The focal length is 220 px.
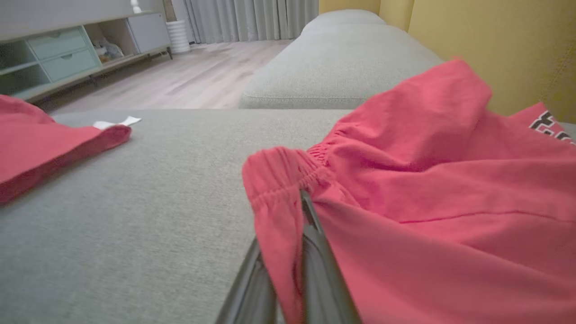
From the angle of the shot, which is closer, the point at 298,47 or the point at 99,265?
the point at 99,265

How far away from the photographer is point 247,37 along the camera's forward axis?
324.8cm

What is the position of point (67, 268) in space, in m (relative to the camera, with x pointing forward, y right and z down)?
(0.142, -0.148, 0.059)

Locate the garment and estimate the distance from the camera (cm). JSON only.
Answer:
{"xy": [428, 179], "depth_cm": 12.5}

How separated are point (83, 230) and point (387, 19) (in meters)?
2.081

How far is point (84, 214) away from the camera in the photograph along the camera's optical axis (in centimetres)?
17.6

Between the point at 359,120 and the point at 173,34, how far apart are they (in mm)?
3370

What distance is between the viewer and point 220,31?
3.257 meters

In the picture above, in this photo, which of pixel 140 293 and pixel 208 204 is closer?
pixel 140 293

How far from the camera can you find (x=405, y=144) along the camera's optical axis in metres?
0.142

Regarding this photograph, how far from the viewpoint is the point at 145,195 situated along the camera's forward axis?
186 mm

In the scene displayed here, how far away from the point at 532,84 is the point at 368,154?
478 mm

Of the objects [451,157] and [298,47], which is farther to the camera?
[298,47]

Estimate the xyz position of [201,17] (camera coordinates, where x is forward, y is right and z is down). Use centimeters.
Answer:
(318.1, -127.2, -237.8)

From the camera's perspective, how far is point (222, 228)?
154 mm

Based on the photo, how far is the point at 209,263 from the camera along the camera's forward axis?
136mm

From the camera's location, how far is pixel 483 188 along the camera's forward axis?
11.6 centimetres

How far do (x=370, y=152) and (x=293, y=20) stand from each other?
11.878 ft
